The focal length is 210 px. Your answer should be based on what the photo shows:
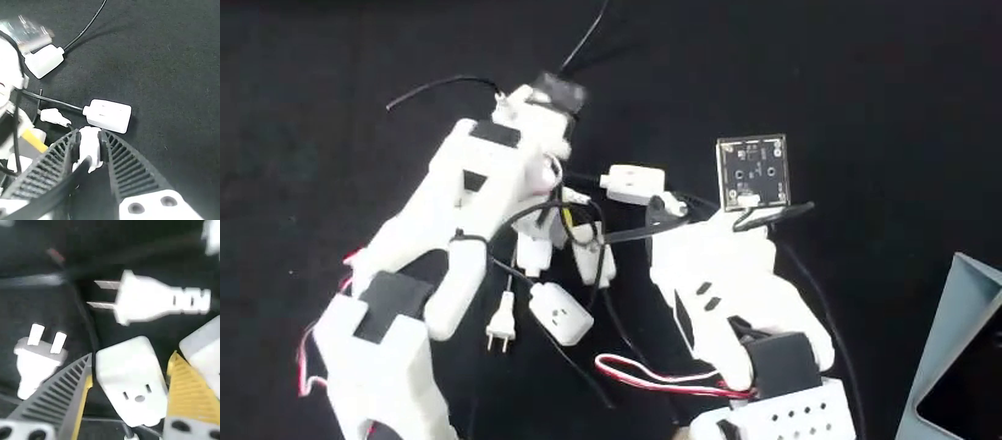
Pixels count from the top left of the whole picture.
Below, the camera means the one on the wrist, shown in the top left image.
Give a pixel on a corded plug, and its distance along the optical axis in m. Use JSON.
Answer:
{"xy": [55, 117], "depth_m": 0.245}

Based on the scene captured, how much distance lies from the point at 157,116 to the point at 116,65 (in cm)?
9.3

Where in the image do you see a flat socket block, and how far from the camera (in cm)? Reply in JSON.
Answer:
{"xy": [108, 114], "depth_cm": 23.3}

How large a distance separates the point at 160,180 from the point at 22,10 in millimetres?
388

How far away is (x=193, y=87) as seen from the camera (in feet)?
0.860

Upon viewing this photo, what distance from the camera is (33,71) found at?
0.283m

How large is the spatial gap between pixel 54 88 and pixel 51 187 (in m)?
0.214

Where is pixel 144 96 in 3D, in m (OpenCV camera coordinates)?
(0.044, -0.017, 0.264)

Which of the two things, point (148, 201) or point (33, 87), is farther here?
point (33, 87)

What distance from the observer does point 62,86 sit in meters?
0.283

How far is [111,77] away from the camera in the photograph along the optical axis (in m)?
0.282

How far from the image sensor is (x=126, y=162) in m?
0.103

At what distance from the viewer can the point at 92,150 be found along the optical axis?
122 mm

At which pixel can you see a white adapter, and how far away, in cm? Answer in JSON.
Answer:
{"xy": [43, 59], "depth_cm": 28.2}

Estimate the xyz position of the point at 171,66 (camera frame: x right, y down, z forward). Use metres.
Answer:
(0.081, -0.058, 0.280)

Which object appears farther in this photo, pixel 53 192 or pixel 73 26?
pixel 73 26

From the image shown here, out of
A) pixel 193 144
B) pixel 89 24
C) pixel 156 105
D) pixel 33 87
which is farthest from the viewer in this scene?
pixel 89 24

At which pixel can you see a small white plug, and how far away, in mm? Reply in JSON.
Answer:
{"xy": [89, 149], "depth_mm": 122}

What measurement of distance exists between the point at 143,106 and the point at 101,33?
142 millimetres

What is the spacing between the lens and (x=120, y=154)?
4.36 inches

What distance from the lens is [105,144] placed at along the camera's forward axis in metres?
0.120
